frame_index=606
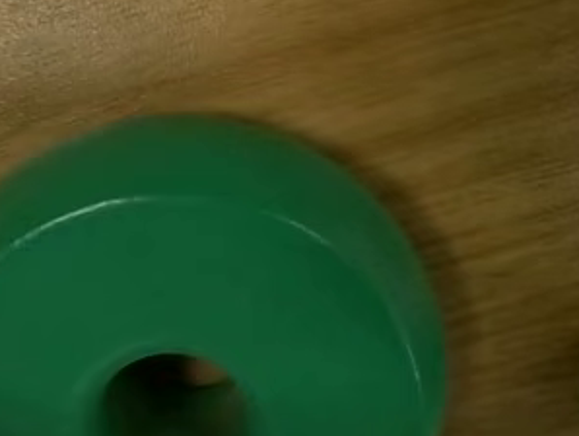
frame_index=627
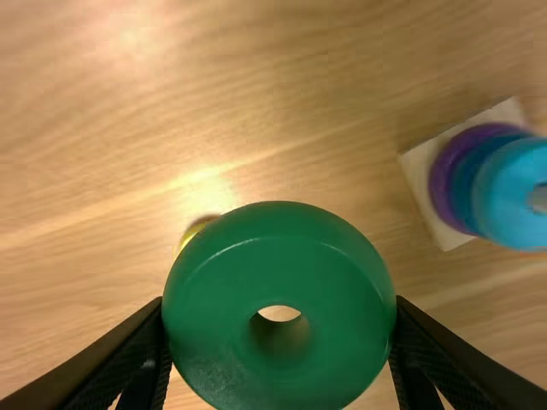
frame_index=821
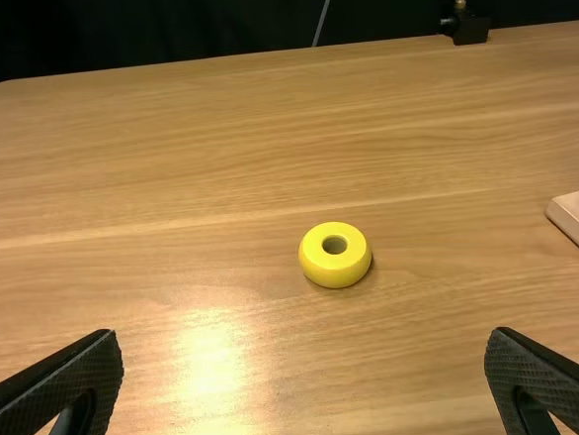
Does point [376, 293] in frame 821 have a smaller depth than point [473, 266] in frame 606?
No.
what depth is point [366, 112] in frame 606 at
~8.5 cm.
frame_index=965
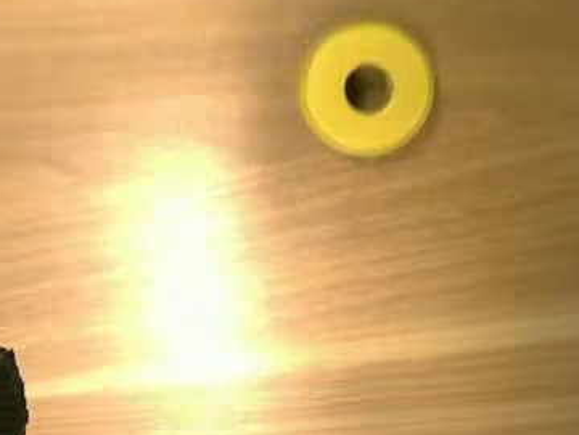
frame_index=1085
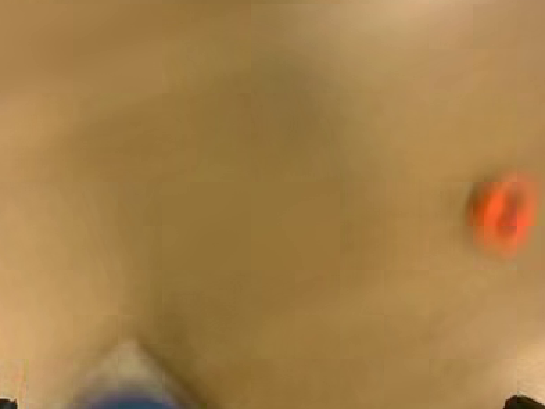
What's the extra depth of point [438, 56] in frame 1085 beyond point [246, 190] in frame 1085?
~7.1 cm.
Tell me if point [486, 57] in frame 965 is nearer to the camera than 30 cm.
Yes.
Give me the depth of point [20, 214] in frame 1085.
~29.8 cm.
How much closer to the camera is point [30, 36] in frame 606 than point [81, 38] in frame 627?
14.8 cm.
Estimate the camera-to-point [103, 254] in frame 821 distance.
~29.5 cm.
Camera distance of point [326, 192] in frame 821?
~32.7 cm.
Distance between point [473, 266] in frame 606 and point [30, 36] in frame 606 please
~5.8 cm.
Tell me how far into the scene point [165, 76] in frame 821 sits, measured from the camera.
~53.9 cm.
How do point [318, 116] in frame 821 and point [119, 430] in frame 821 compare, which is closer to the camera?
Point [119, 430] in frame 821.
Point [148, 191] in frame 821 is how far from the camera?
~34.9 cm.
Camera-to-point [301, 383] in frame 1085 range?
~32.9 cm.
